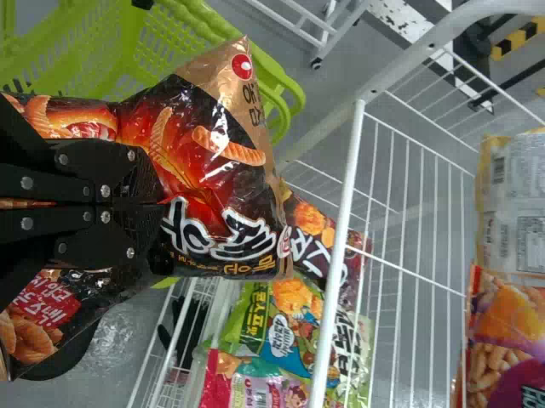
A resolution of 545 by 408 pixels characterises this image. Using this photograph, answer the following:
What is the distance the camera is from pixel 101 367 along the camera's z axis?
38.94 inches

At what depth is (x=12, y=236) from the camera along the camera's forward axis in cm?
8.8

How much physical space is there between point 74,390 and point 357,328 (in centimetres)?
89.0

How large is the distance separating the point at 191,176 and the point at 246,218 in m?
0.041

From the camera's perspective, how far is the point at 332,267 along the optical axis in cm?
29.9

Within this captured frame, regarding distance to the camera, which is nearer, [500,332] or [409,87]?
[500,332]

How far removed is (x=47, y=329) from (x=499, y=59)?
312.3 centimetres

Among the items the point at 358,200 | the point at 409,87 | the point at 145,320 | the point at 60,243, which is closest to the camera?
the point at 60,243

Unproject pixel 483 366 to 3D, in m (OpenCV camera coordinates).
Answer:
(0.198, 0.159, 0.319)

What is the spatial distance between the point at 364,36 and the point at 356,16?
630 millimetres

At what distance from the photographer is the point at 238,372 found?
1.453ft

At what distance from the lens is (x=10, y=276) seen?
0.097 m

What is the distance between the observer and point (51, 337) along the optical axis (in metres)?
0.198

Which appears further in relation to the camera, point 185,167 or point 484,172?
point 484,172

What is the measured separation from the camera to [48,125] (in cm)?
18.1

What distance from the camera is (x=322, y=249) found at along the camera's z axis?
0.551m

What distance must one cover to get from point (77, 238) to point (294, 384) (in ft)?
1.428

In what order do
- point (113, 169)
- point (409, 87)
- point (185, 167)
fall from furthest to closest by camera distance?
point (409, 87), point (185, 167), point (113, 169)

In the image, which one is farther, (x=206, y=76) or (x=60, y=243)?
(x=206, y=76)

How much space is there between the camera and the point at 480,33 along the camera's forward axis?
2.430 meters

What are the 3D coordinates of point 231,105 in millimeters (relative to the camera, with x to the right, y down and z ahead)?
(-26, -56, 195)

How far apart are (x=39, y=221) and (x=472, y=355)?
0.388m

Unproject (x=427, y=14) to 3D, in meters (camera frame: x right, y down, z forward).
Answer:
(1.127, -1.405, 2.471)
